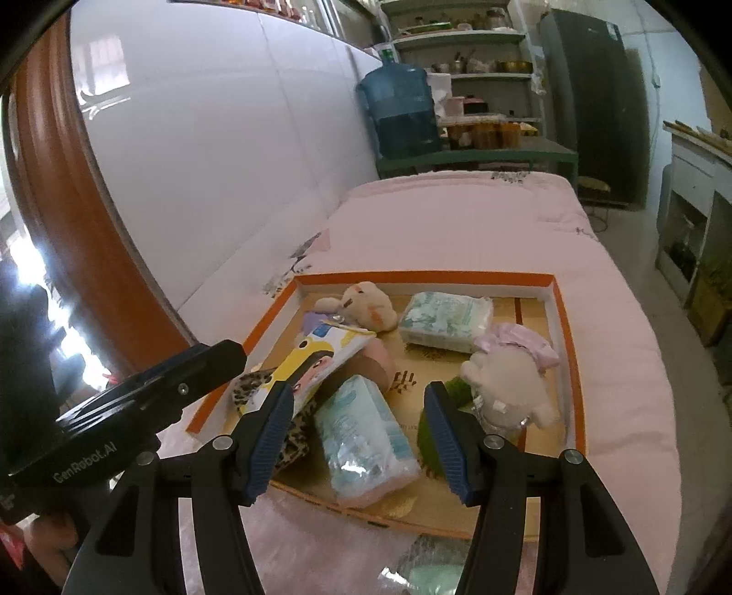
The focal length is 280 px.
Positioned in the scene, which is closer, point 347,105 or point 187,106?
point 187,106

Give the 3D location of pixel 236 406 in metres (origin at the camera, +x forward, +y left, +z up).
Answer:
(0.227, 0.112, -0.083)

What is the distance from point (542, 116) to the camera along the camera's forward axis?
1.334 m

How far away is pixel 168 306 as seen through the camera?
0.293 m

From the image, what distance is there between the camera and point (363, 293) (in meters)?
0.273

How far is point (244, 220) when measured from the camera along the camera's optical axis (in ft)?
1.362

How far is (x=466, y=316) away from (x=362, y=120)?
981mm

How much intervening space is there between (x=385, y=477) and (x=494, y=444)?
0.089m

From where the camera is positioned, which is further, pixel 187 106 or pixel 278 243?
pixel 278 243

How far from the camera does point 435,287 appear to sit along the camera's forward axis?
0.287 metres

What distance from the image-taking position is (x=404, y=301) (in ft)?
0.988

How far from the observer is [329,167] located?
0.671 metres

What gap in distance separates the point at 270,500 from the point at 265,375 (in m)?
0.112

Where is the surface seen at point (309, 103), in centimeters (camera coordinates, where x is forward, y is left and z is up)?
(55.9, 13.1, 52.8)

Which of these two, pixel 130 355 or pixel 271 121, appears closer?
pixel 130 355

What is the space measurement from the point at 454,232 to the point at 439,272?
0.541 ft

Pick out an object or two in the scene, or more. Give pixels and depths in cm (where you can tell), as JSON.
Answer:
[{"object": "yellow cartoon wipes pack", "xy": [320, 353], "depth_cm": 21.7}, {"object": "mint packet", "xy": [430, 572]}, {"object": "orange-rimmed shallow box", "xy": [424, 276], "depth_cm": 28.5}, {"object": "beige plush", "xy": [366, 300], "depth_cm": 26.7}, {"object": "pink bonnet", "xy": [524, 340], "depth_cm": 17.6}]

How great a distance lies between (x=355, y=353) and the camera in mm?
205
